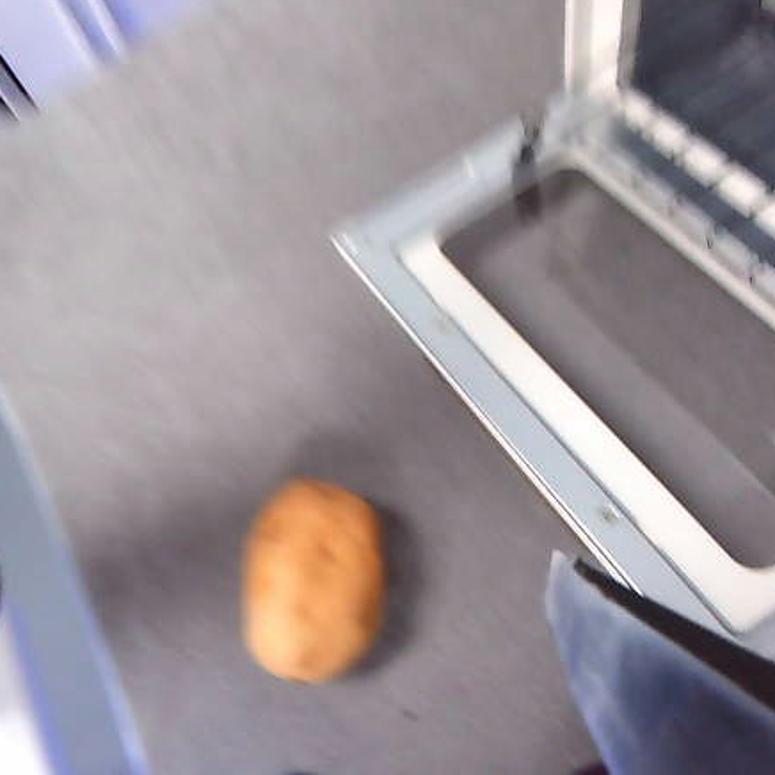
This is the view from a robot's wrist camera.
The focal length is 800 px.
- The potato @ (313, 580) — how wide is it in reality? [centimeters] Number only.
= 7
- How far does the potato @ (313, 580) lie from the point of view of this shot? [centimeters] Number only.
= 35
